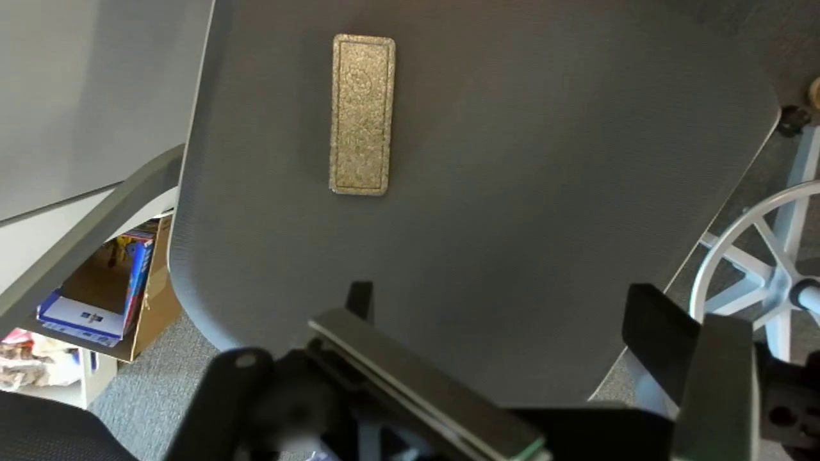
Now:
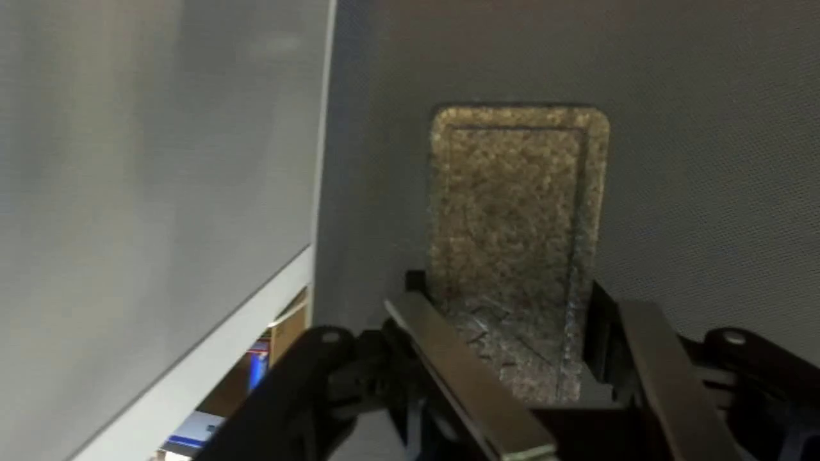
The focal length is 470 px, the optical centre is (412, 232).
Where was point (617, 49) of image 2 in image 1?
out of view
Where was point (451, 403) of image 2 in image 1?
on the gripper
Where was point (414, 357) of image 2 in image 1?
on the gripper
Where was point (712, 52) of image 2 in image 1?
out of view
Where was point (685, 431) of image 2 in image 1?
on the gripper
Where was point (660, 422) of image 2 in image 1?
on the gripper
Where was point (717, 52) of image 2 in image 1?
out of view
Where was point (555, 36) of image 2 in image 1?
out of view
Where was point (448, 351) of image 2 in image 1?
on the gripper
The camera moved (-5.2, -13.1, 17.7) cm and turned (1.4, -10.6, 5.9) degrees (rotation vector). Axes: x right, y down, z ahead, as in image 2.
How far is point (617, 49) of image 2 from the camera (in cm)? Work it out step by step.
Match in image 1: out of view, so can't triangulate
Estimated depth ≈ 20.4 cm
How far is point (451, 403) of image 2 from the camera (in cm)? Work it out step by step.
Match in image 1: it moves with the camera, so can't triangulate
Estimated depth ≈ 8.7 cm
